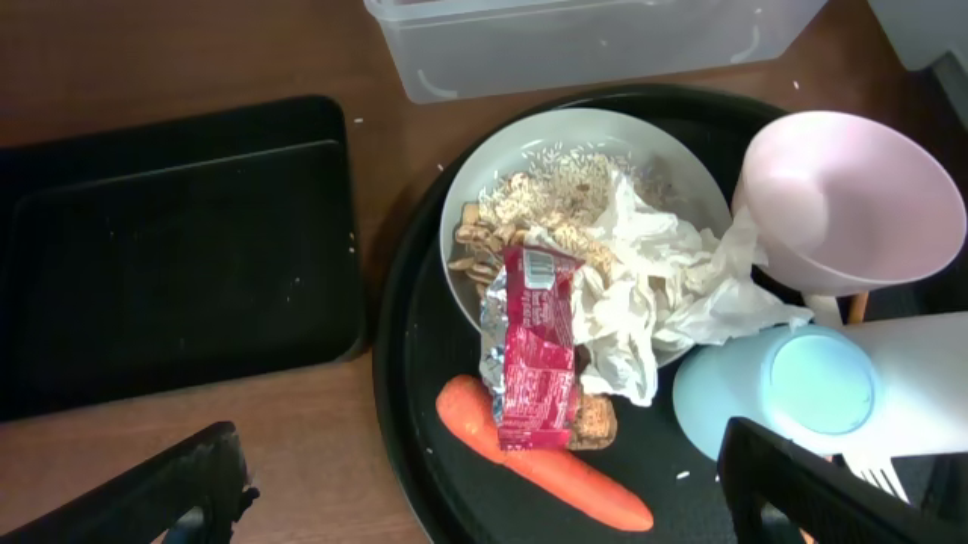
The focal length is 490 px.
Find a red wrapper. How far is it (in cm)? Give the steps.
Position in the image: (533, 346)
Edge pixels: (535, 448), (544, 250)
Span in the image = √((544 - 535)² + (448 - 250)²) = 198 px
True span ≈ 10.6 cm
Distance = focal length × true span / span in the image = 490 × 10.6 / 198 = 26.2 cm
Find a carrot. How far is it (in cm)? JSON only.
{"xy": [545, 466], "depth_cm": 26.4}
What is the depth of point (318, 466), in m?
0.29
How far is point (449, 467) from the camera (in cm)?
28.6
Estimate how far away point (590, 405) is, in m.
0.27
